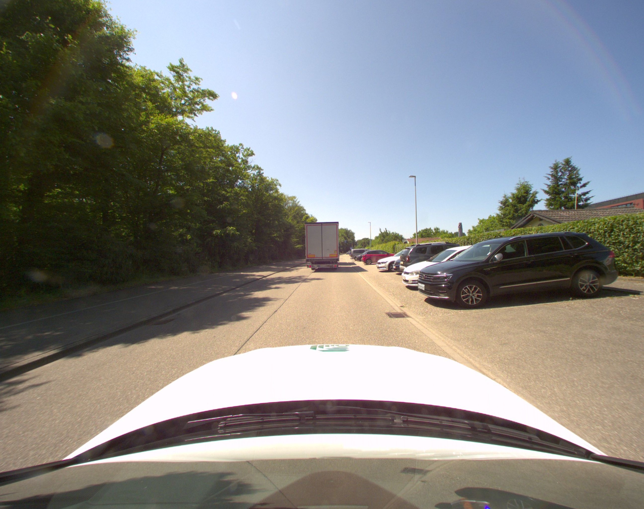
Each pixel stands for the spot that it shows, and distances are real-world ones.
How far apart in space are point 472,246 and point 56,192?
1465 cm

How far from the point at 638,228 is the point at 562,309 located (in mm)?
5162

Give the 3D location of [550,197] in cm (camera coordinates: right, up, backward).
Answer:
(3518, 866, -3786)

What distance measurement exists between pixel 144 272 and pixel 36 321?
8217mm

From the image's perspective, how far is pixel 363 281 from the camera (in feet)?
38.2

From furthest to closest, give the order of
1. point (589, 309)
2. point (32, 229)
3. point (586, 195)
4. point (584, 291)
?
point (586, 195), point (32, 229), point (584, 291), point (589, 309)

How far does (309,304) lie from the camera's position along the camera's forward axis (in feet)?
23.1

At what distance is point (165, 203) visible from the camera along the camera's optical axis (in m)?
13.6

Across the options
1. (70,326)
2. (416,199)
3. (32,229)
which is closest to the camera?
(70,326)

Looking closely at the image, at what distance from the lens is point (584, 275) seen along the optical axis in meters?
5.83

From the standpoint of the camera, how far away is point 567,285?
19.3 feet

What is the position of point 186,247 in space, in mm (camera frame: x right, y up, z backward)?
(-9890, 389, -17019)

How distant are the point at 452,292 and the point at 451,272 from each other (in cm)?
54

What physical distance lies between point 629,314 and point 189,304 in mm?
10454

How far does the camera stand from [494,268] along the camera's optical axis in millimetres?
5861

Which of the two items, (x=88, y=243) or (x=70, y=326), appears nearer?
(x=70, y=326)

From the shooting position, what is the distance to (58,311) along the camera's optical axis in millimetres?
6517

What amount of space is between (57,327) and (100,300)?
3.22m

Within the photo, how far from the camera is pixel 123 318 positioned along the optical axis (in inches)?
231

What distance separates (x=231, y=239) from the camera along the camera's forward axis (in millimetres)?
20903

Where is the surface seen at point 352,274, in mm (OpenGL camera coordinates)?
(1608, -1331, -15001)

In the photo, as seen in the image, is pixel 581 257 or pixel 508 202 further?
pixel 508 202

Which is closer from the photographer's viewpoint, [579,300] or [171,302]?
[579,300]
